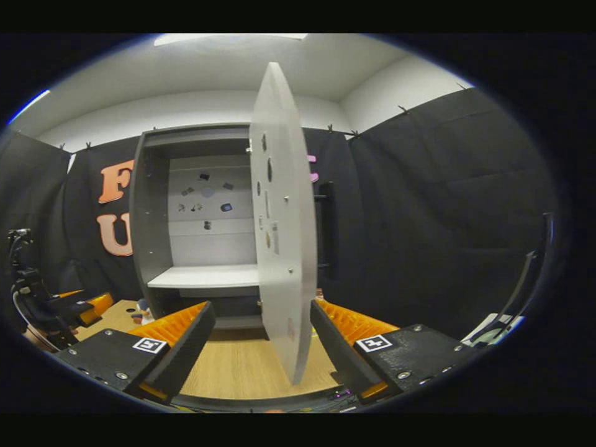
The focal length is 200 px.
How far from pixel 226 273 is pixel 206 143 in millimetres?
549

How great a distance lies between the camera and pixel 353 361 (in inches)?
2.65

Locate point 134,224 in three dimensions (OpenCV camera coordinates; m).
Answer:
(-0.466, 0.000, 0.426)

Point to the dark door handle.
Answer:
(326, 230)

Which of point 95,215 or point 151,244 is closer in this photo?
point 151,244

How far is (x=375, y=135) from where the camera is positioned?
116.9 centimetres

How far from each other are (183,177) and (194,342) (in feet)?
2.853

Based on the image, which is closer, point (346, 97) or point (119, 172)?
point (119, 172)

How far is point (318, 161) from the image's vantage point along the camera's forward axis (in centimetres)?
122.2

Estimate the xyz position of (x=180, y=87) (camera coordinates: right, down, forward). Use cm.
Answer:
(-114.9, -171.3, 136.9)

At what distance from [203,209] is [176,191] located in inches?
6.32

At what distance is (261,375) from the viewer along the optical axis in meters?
0.414

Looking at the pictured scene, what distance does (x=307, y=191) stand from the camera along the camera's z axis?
18.6cm

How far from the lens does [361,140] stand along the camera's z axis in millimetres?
1295

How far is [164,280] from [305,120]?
89.24 inches

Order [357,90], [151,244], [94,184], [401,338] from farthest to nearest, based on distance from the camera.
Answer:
[357,90]
[94,184]
[151,244]
[401,338]

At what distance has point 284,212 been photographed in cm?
22.9

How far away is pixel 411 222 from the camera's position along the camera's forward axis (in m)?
0.962
